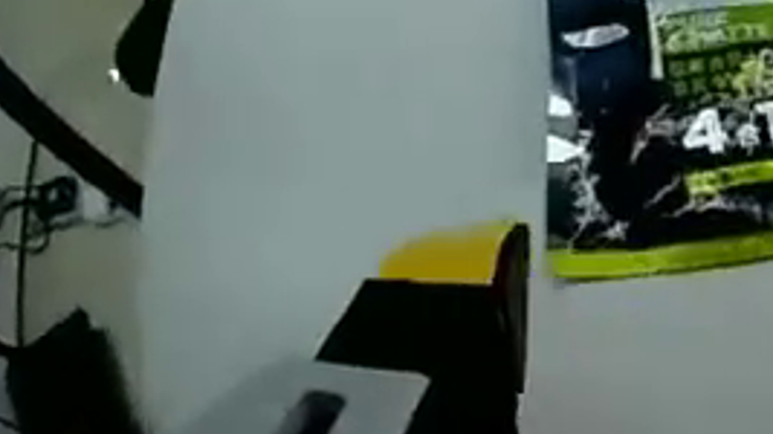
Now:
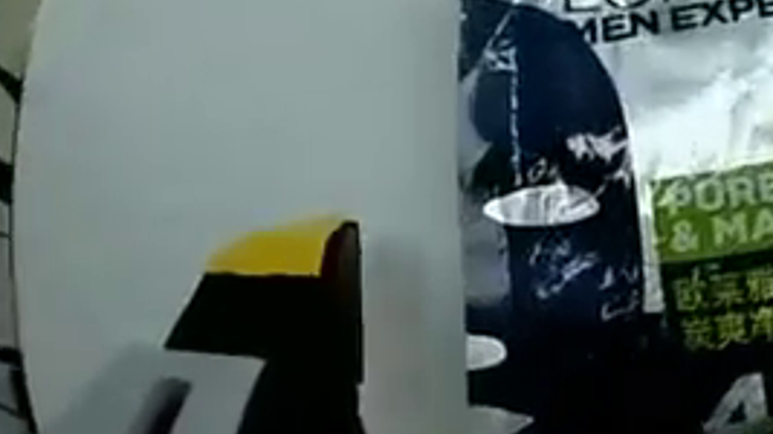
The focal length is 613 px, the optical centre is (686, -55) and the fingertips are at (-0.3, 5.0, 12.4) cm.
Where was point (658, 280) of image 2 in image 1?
[660, 63]
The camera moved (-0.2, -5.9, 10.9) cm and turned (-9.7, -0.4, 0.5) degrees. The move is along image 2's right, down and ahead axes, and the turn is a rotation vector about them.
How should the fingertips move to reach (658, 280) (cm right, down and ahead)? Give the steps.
Match in image 1: (660, 63)
Lens distortion: too large to triangulate
Depth ≈ 10.4 cm
Right of the camera ≈ -0.5 cm
Down from the camera ≈ 6.4 cm
From the fingertips = (right, down, depth) − fingertips = (-0.5, 6.4, 10.4) − (-0.3, 5.0, 12.4) = (-0.2, 1.4, -2.0) cm
If I closed now, would that point be between the fingertips? maybe
